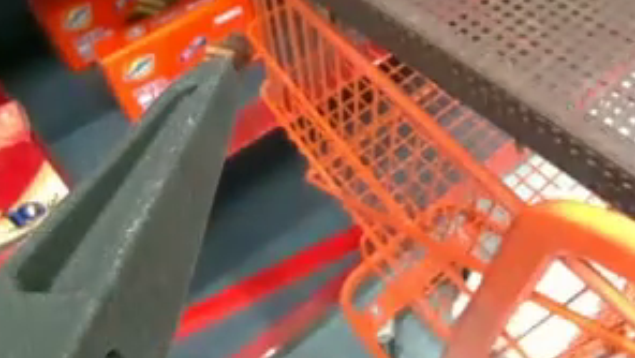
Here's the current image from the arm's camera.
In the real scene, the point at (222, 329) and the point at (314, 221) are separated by 182 millimeters, point to point.
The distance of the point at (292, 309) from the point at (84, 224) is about 897 millimeters.
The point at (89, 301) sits 82 millimeters from the camera.
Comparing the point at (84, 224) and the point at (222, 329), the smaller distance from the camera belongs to the point at (84, 224).
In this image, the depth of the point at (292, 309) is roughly 976 millimeters.
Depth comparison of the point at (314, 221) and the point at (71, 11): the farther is the point at (314, 221).
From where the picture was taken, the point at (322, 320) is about 972 millimeters away.
